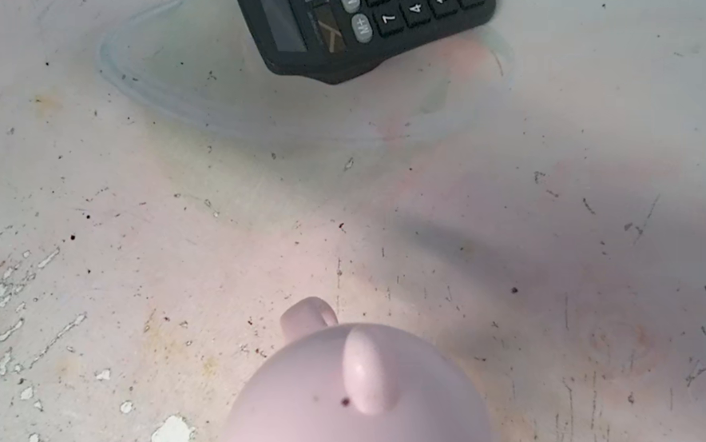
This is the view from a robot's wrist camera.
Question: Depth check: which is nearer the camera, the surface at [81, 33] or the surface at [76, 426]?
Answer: For the surface at [81, 33] versus the surface at [76, 426], closer to the camera is the surface at [76, 426].

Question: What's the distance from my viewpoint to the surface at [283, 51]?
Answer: Seen from the camera, the surface at [283, 51] lies at a depth of 31.5 cm.

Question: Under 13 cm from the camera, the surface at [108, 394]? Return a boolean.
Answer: False

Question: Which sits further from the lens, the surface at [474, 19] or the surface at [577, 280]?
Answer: When the surface at [577, 280] and the surface at [474, 19] are compared by camera distance, the farther is the surface at [474, 19].

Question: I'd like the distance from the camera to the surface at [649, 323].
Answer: Judging by eye, the surface at [649, 323] is 27.2 cm from the camera.

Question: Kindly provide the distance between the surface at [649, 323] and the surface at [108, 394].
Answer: The surface at [649, 323] and the surface at [108, 394] are 29.4 cm apart.

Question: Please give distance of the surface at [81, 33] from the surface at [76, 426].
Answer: Measured in 3D, the distance from the surface at [81, 33] to the surface at [76, 426] is 24.9 cm.

